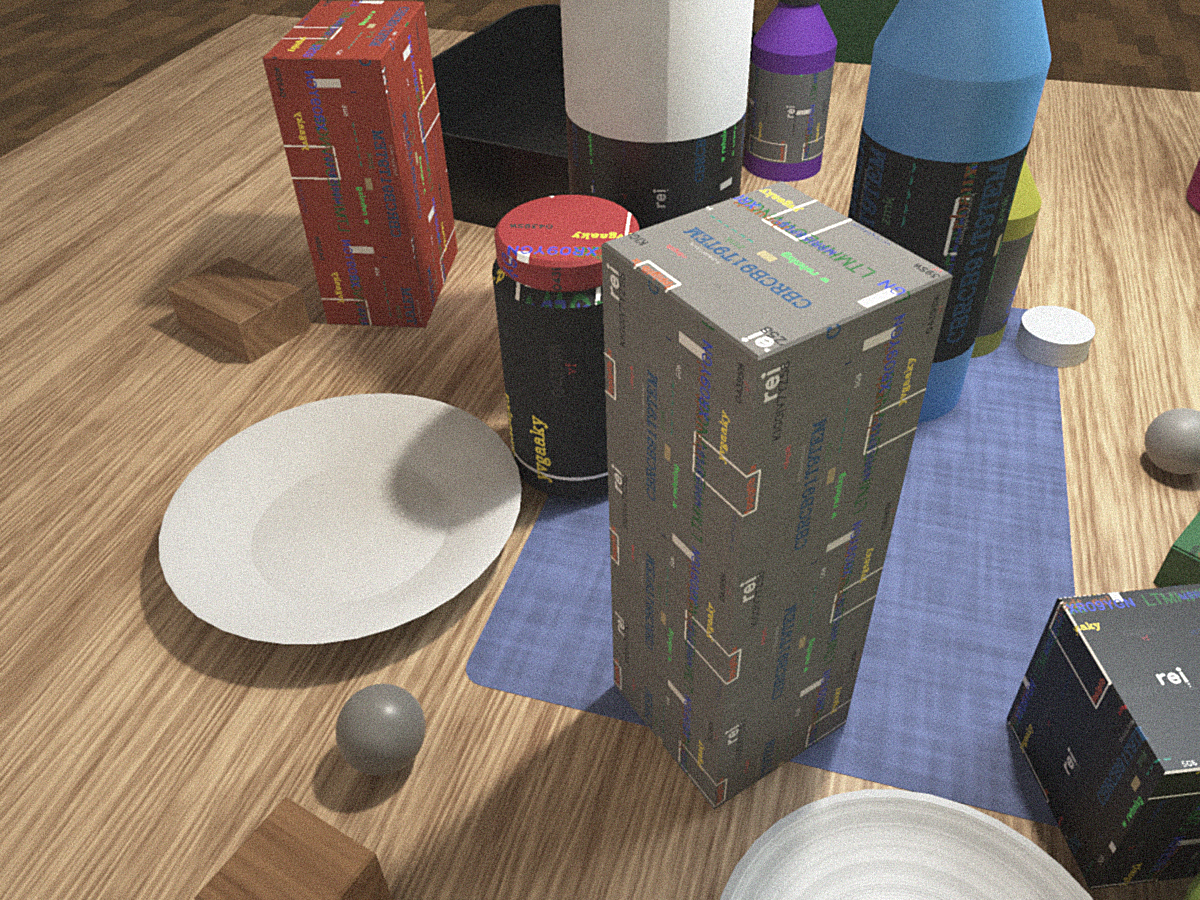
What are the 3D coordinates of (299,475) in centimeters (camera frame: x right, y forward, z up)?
(-15.5, 50.9, -1.3)

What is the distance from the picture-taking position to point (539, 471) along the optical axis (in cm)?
48.5

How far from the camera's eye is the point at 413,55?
0.56 m

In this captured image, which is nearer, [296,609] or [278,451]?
[296,609]

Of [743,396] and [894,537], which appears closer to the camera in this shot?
[743,396]

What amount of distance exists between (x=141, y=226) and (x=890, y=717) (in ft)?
2.06

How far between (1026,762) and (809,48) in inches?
20.16

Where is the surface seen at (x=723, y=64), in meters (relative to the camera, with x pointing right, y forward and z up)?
(0.055, 0.437, 0.171)

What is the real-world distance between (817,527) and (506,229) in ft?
0.69

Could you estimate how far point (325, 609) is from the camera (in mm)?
438

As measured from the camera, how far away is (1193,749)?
299 mm

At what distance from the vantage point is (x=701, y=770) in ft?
1.19

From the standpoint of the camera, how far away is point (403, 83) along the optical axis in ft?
1.80

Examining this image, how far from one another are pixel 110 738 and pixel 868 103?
0.43 metres

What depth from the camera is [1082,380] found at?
56.1 centimetres

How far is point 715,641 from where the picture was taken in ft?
1.02

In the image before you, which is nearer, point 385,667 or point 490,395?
point 385,667
